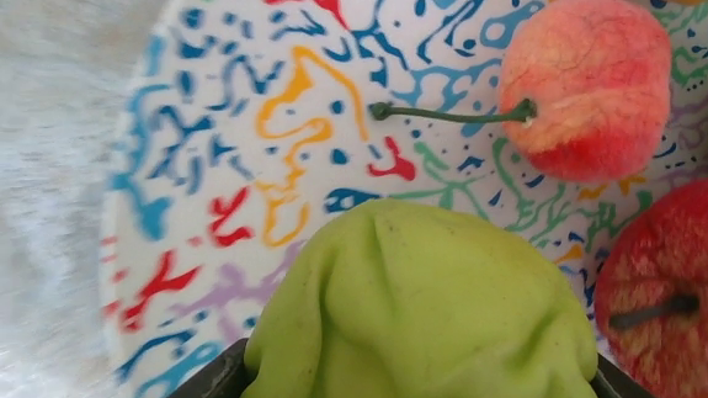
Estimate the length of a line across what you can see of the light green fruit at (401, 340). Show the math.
Actual size ≈ 5.8 cm
Edges: (249, 340), (595, 340)
Apparent size = 595 - 249 = 346 px
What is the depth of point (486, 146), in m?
0.131
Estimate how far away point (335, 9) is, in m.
0.115
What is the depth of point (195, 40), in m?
0.103
